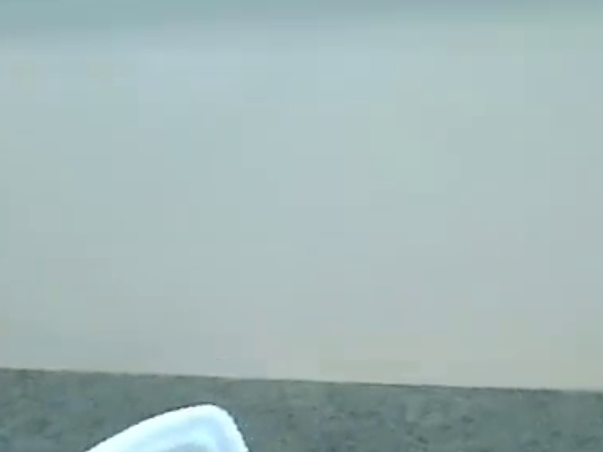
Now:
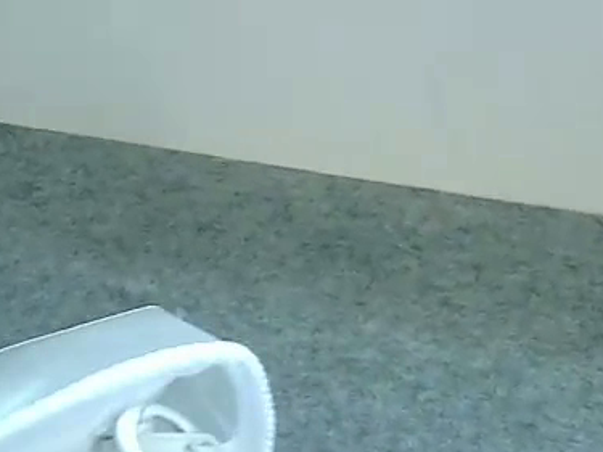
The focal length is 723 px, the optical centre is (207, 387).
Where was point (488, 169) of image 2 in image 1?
[478, 361]
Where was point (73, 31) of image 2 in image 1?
[79, 284]
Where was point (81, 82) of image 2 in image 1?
[89, 326]
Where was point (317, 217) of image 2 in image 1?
[319, 421]
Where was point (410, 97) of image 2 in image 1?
[389, 304]
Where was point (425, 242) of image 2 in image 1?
[430, 434]
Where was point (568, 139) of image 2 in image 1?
[548, 324]
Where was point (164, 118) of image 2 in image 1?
[166, 348]
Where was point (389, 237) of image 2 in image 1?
[393, 432]
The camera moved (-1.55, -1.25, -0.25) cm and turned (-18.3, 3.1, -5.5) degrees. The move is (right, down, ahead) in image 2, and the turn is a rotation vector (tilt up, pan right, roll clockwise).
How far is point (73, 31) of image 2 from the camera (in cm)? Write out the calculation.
Same point in image 1: (79, 284)
Lens distortion: small
Corrected for the turn = (79, 284) rotated by (18.3, -3.1, 5.5) degrees = (45, 9)
Parallax in x = 45 − 73 = -28 px
Pixels from centre = 45 − 207 = -162 px
Depth = (focal length × move right − pixels from centre × move ahead) / parallax = (723 × (-1.55) − (-162) × (-0.25)) / (-28) = (-1120.65 − 40.5) / (-28) = -1161.15 / (-28) = 41.5 cm
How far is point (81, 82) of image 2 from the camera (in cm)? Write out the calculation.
Same point in image 1: (89, 326)
Lens distortion: small
Corrected for the turn = (89, 326) rotated by (18.3, -3.1, 5.5) degrees = (55, 62)
Parallax in x = 55 − 81 = -26 px
Pixels from centre = 55 − 207 = -152 px
Depth = (focal length × move right − pixels from centre × move ahead) / parallax = (723 × (-1.55) − (-152) × (-0.25)) / (-26) = (-1120.65 − 38) / (-26) = -1158.65 / (-26) = 44.6 cm
